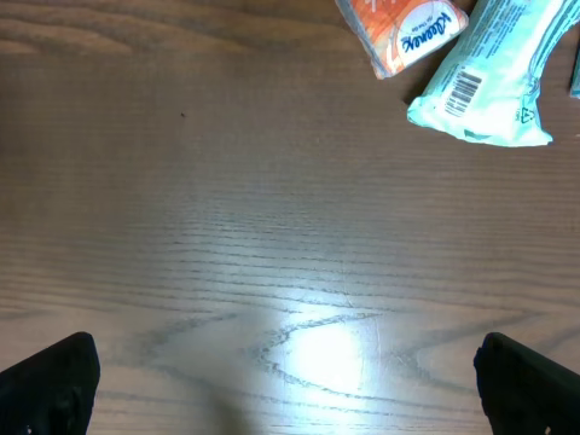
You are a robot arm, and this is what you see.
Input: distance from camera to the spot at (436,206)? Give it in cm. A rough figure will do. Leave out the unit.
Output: 27
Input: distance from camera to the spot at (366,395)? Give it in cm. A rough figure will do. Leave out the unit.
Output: 31
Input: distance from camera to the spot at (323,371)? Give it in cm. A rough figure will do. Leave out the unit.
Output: 30
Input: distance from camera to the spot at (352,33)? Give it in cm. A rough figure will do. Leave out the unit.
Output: 24
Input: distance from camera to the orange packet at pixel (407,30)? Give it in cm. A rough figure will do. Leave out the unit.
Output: 21
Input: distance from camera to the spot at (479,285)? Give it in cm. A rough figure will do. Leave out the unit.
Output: 28
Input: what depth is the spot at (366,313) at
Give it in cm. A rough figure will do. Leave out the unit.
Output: 29
